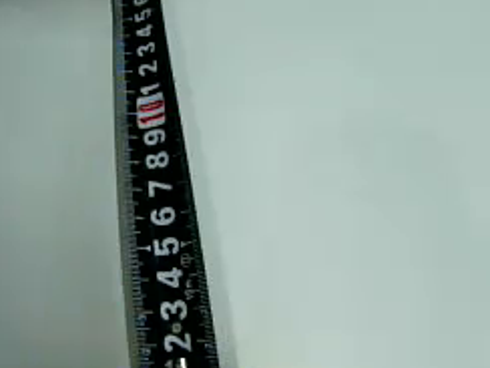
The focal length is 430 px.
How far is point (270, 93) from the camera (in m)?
0.158
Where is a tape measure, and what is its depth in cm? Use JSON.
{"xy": [165, 280], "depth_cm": 11.8}
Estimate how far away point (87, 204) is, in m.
0.144
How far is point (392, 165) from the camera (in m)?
0.145
